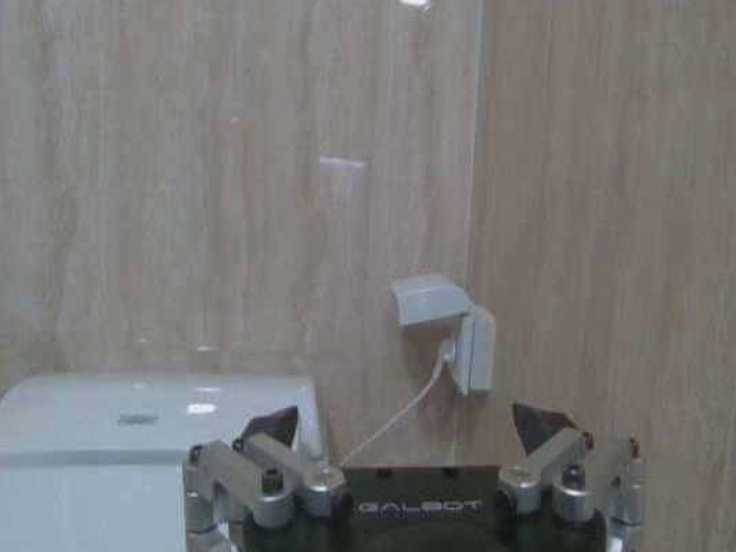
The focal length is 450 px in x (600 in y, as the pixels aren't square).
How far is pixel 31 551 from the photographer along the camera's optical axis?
39.7 centimetres

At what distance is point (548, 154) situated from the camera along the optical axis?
54.7 cm

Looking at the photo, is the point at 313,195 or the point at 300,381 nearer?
the point at 300,381

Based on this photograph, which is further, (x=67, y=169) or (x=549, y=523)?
(x=67, y=169)

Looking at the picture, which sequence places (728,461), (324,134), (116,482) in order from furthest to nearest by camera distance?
(324,134)
(116,482)
(728,461)

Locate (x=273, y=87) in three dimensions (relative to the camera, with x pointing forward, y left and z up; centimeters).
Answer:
(73.7, 15.3, 22.9)

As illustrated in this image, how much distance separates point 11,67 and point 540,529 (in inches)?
34.84

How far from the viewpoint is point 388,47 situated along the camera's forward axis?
29.70 inches

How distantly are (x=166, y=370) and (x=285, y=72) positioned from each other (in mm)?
417

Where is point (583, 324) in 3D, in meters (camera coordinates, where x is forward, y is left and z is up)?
(0.461, -0.226, -0.038)

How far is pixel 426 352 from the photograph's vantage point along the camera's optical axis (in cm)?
79.7

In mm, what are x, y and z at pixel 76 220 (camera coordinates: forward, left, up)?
(728, 460, 66)

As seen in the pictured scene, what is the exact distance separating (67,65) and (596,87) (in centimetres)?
75.5

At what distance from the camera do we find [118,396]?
0.573 m

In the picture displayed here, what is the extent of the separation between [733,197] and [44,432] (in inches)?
26.12

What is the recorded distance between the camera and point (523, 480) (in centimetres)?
13.2

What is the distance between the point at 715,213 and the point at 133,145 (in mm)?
757

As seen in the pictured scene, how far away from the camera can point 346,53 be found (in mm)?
746

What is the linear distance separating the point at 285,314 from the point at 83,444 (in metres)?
0.336

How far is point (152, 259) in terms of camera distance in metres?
0.743

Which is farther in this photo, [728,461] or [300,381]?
[300,381]

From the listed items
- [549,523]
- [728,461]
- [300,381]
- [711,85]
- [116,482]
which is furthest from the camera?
[300,381]

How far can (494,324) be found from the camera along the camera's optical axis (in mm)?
662
